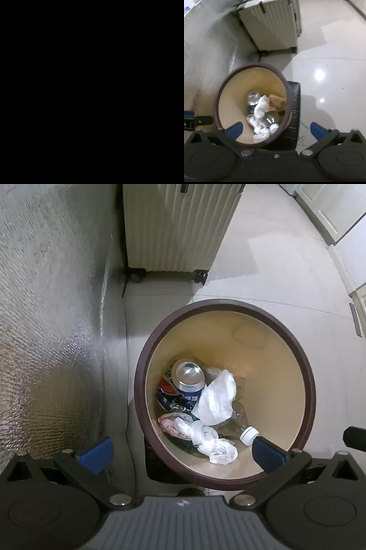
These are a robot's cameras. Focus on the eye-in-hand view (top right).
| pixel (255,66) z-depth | 311 mm. |
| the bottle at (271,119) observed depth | 358 mm. |
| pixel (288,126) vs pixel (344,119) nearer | Pixel (288,126). |
